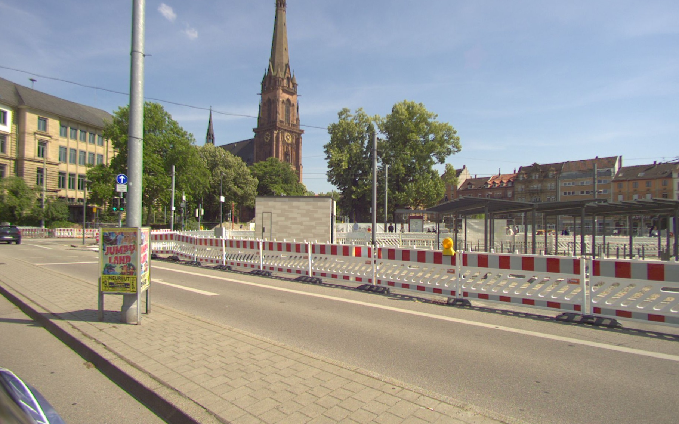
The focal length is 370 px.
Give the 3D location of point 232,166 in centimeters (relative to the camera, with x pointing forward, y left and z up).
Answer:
(6784, 1960, 807)

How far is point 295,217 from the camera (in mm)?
17703

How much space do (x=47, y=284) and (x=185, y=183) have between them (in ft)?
181

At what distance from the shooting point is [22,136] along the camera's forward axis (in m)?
57.5

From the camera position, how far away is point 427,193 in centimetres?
5392

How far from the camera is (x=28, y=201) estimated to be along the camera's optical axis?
5210cm

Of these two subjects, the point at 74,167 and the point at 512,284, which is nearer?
the point at 512,284

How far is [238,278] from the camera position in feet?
37.0

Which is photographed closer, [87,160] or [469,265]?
[469,265]

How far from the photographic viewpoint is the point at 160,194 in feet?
185

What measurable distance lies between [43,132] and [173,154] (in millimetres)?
26279

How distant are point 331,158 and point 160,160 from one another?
2649 cm

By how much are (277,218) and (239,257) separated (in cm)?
381

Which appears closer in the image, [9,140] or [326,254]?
[326,254]

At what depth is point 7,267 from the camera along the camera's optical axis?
11.6 metres

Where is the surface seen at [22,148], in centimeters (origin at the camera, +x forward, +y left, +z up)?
(5739, 4988, 971)

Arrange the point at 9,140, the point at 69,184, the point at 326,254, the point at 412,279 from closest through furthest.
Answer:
the point at 326,254 < the point at 412,279 < the point at 9,140 < the point at 69,184

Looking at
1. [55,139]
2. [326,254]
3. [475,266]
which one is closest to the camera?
[475,266]

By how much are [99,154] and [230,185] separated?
2719cm

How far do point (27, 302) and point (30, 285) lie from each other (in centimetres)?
232

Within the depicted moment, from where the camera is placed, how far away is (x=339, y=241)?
2282cm

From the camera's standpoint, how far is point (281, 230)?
17.8 meters

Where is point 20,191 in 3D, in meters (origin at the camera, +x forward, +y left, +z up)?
(51.10, 44.73, 2.86)
